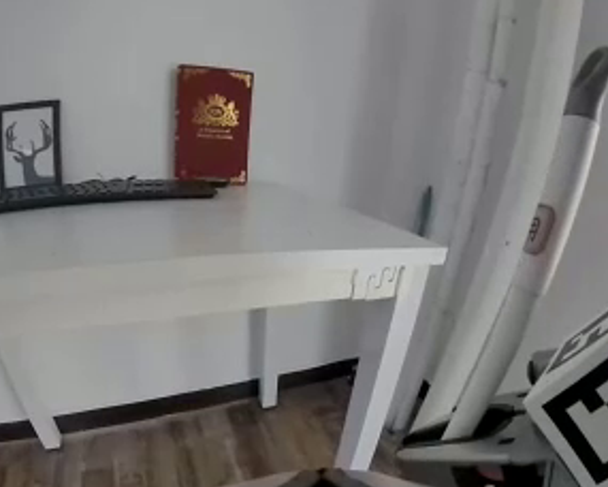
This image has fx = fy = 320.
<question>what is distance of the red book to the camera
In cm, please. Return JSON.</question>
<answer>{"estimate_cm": 74.7}</answer>
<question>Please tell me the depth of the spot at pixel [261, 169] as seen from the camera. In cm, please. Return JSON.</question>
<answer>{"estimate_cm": 86.4}</answer>
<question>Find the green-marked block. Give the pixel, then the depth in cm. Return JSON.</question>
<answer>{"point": null, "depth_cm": null}</answer>
